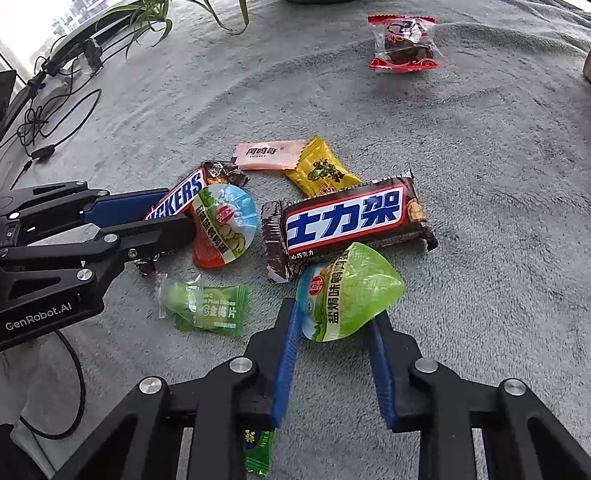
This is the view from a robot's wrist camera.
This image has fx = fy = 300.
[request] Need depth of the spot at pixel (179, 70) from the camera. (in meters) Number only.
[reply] 0.258
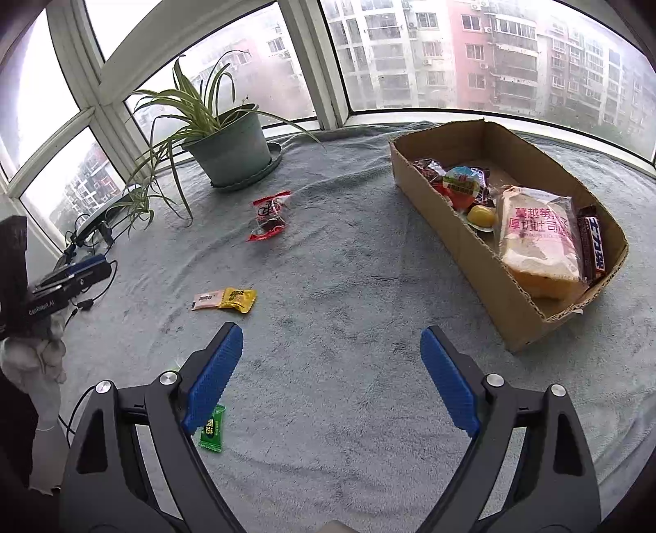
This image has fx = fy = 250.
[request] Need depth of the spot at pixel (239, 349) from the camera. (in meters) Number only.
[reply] 0.104
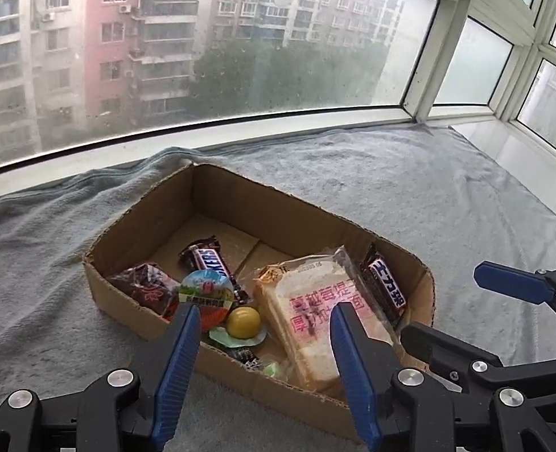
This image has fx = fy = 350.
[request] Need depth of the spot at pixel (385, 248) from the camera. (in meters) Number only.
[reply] 0.314
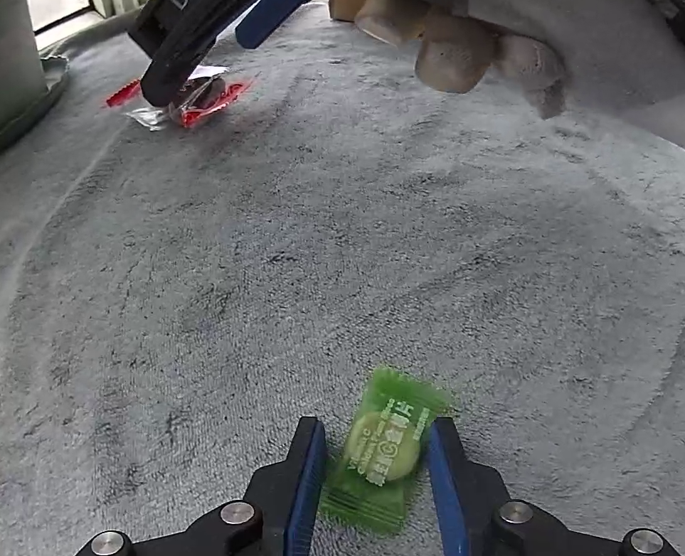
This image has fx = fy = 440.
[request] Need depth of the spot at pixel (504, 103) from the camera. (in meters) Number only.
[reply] 0.234
